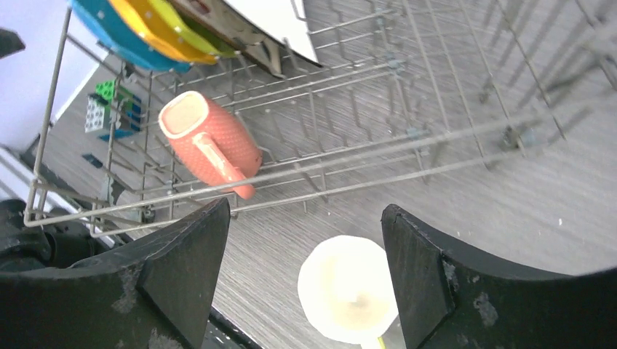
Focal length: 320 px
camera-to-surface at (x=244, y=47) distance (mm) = 361
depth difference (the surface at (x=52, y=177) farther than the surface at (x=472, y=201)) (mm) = 156
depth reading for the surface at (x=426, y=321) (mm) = 94
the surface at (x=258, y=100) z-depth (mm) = 467
